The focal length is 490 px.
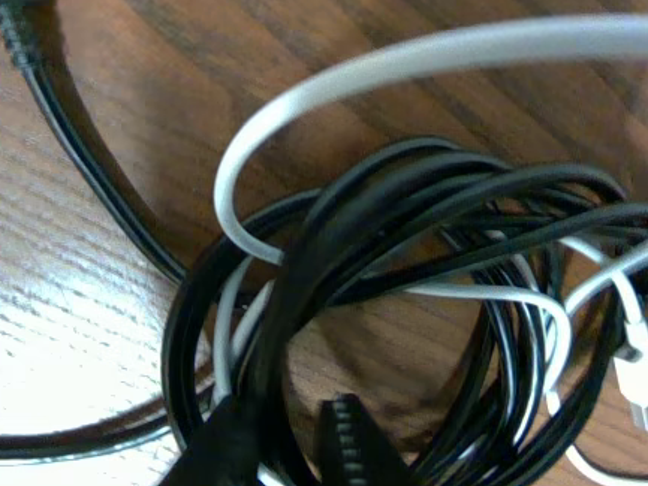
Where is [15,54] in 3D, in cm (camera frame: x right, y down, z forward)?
(-6.0, -3.7, 9.0)

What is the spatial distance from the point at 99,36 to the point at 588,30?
0.354 feet

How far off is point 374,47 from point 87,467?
12.0 cm

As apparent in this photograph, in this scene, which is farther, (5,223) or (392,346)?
(392,346)

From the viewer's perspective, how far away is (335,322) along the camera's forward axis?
0.119 meters

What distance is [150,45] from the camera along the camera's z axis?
9.6 centimetres

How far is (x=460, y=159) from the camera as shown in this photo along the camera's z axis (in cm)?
10.1

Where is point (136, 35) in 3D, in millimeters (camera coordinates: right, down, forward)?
(-38, -42, 95)

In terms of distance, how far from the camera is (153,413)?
114 mm

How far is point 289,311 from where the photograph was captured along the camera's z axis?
9.3cm

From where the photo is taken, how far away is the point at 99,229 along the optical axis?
10.2 centimetres

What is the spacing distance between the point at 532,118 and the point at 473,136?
1.5 centimetres

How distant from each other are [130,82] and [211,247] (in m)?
0.037

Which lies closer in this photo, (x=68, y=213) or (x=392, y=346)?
(x=68, y=213)

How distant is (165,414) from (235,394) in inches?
0.95

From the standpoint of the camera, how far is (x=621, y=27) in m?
0.118

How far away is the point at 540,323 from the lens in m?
0.119

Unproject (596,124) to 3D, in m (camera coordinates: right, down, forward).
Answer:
(0.066, -0.029, 0.122)

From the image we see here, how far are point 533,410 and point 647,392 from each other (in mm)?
38

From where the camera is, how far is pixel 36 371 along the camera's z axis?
106mm
